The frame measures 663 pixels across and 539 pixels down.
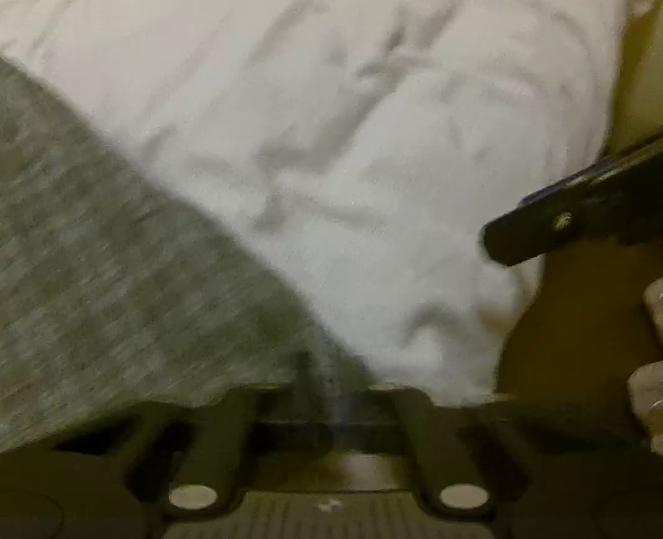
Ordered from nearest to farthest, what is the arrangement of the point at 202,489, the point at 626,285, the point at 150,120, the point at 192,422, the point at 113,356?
1. the point at 202,489
2. the point at 192,422
3. the point at 113,356
4. the point at 150,120
5. the point at 626,285

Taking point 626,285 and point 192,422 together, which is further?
point 626,285

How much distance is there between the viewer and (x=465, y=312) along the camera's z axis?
19.6 centimetres

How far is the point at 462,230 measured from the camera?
0.21 metres

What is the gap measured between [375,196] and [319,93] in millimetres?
67

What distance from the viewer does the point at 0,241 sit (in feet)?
0.51

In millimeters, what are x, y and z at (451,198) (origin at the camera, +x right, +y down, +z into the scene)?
(57, -34, 214)

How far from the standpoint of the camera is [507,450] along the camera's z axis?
0.07 metres

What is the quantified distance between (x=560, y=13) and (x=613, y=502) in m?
0.36

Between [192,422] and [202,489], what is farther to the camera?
[192,422]

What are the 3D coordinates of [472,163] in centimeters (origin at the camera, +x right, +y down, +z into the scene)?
(7.2, -5.4, 22.3)

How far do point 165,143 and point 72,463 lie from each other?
0.564 feet

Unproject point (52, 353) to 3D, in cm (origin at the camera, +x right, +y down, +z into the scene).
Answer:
(-10.2, 3.1, 14.5)

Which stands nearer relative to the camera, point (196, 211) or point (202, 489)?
point (202, 489)

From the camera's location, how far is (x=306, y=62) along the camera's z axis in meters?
0.23

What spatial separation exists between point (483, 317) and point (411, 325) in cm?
3.7

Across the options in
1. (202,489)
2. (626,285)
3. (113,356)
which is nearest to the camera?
(202,489)

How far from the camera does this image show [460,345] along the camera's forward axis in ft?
0.64

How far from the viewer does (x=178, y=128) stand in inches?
8.16

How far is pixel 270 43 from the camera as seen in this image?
23.7 centimetres

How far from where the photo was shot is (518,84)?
0.810ft

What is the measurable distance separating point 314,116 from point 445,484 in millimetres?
194
